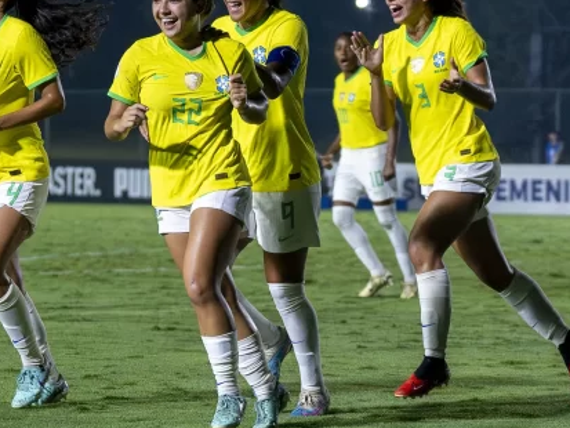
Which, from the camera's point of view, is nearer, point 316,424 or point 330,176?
point 316,424

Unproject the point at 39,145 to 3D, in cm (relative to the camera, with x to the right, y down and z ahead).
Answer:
(-121, -33, 843)

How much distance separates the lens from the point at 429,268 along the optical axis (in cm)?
877

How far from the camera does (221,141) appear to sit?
294 inches

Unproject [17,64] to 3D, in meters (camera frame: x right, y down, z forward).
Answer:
(-1.29, -0.72, 8.28)

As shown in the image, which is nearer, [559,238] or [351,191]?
[351,191]

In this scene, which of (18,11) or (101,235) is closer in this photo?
(18,11)

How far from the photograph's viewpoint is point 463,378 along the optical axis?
32.0 ft

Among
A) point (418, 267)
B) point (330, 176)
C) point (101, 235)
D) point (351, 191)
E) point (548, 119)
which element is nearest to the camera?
point (418, 267)

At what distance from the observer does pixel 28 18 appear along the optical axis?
8538 mm

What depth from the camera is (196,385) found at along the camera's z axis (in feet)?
30.6

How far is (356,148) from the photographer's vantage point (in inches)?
618

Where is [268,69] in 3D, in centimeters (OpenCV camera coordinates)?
(-7, -64, 766)

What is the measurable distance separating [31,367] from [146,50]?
1895 mm

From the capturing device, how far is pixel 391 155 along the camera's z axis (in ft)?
45.7

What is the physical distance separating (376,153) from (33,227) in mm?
7411

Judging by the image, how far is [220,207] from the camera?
7387mm

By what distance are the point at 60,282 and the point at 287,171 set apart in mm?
9180

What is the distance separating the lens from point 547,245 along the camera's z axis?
76.8 feet

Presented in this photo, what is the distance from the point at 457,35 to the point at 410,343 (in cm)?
347

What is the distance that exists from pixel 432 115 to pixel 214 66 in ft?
5.84

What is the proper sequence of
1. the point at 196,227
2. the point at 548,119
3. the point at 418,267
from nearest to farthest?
the point at 196,227 → the point at 418,267 → the point at 548,119

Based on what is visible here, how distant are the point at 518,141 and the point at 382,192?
28.4 metres
